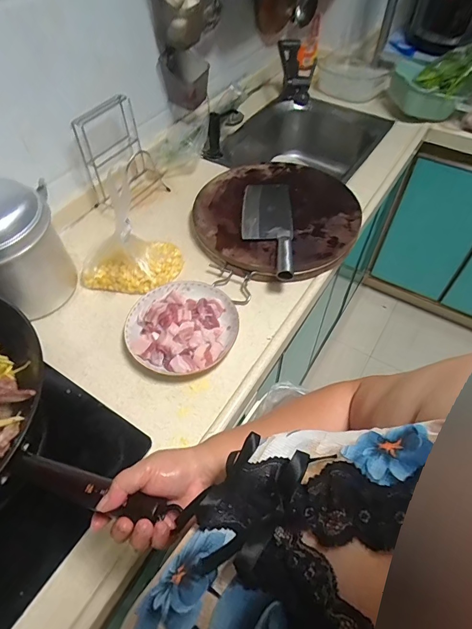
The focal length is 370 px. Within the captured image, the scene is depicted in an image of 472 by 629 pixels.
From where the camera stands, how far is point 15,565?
0.478 meters

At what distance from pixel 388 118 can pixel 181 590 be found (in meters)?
1.434

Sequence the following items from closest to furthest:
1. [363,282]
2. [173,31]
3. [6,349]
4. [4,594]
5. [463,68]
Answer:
[4,594], [6,349], [173,31], [463,68], [363,282]

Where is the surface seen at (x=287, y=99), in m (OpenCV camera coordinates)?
(0.182, -0.759, 1.300)

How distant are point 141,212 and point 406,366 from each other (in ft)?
4.399

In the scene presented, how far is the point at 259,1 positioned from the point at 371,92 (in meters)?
0.531

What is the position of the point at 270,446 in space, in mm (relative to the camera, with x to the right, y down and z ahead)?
(29, 108, 302)

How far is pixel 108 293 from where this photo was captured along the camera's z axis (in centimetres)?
76.7

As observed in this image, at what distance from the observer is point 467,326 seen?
67.28 inches

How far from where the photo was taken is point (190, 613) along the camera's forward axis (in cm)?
21.2

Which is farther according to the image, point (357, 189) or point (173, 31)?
point (357, 189)

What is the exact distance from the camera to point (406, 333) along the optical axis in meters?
1.727

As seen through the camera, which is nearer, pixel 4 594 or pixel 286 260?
pixel 4 594

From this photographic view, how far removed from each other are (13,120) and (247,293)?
57.3cm

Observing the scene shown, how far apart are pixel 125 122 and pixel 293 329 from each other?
648mm

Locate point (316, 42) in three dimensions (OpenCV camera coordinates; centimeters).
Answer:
(31.4, -106.6, 144.1)

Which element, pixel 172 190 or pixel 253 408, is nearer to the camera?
pixel 253 408

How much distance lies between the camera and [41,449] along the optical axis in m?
0.549

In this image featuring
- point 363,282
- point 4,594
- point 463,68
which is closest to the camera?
point 4,594

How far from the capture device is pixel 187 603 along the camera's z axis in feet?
0.718

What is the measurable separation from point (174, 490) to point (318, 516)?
181 mm

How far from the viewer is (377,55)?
1649 millimetres

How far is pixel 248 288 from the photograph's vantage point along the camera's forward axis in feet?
2.527
